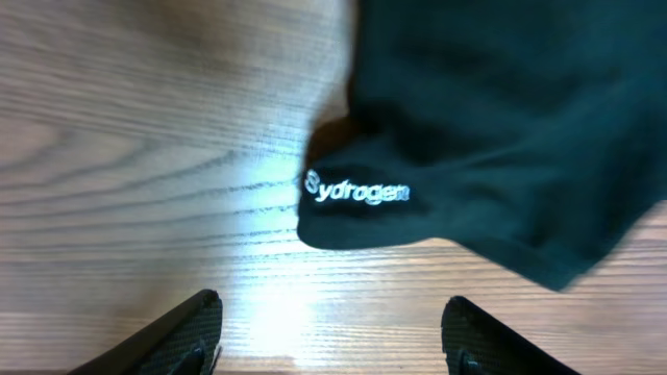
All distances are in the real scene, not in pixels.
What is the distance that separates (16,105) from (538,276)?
0.234m

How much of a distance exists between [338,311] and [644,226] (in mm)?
190

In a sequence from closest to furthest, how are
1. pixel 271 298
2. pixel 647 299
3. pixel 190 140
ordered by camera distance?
1. pixel 190 140
2. pixel 271 298
3. pixel 647 299

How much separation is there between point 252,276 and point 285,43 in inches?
4.93

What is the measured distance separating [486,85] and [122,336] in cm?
24.4

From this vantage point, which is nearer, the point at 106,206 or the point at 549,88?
the point at 549,88

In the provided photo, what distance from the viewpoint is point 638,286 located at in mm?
234

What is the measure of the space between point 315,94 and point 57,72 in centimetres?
9.1

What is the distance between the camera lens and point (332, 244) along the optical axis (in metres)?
0.162

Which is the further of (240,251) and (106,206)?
(240,251)

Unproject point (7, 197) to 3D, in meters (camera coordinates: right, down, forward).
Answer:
(-0.142, 0.004, 0.145)

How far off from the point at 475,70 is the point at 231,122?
0.094 meters

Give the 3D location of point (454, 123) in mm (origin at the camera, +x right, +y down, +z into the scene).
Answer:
(44, -24, 125)

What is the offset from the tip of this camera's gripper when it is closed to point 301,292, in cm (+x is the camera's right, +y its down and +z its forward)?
(-1.9, 2.8, 10.6)

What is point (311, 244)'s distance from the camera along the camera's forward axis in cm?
16.3

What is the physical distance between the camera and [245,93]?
0.425 feet

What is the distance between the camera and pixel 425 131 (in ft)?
0.423

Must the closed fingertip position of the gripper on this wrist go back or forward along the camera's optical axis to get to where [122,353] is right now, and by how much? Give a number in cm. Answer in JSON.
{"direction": "back", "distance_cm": 3.6}

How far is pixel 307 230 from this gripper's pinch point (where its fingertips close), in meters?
0.065

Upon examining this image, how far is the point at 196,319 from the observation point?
0.257 feet

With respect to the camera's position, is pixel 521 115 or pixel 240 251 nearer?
pixel 521 115

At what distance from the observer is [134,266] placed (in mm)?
176

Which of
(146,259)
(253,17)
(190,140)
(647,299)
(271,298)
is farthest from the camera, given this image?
(647,299)

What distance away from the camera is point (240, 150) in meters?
0.143

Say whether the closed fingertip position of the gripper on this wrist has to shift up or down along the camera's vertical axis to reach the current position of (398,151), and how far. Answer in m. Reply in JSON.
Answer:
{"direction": "up", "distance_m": 0.048}

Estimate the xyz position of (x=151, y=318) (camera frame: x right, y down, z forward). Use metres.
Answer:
(-0.110, 0.078, 0.201)

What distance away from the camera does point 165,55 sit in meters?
0.119
